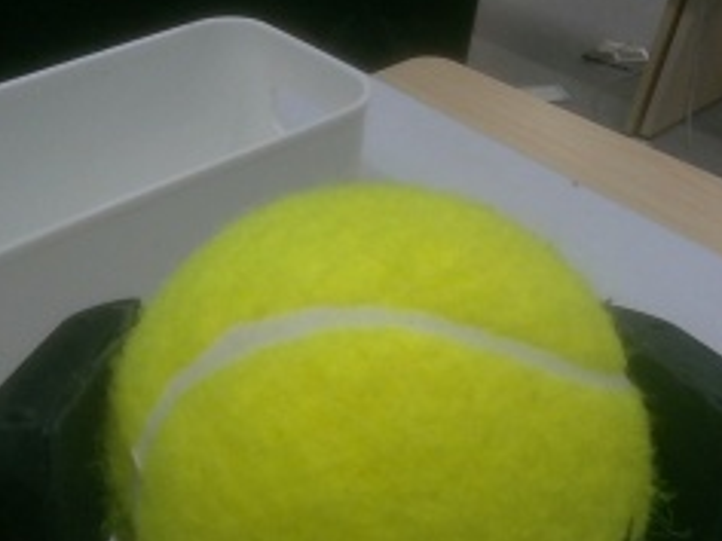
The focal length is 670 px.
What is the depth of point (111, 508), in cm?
7.0
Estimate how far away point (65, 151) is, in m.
0.261
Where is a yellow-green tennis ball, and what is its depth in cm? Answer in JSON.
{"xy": [377, 429], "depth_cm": 4.9}
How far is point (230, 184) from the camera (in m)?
0.208
